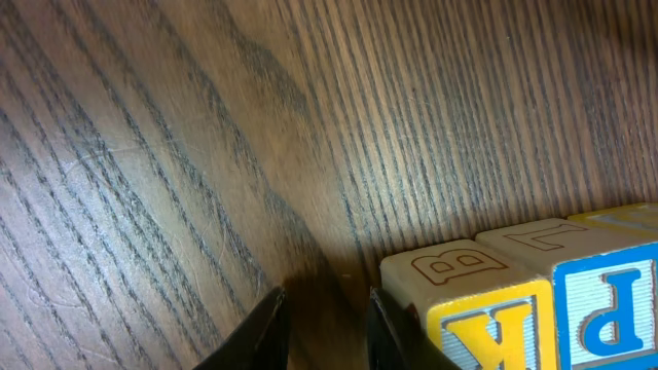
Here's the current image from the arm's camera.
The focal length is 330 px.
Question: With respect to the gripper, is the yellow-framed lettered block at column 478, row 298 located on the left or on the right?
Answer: Right.

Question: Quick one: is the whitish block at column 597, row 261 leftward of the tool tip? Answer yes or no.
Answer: No.

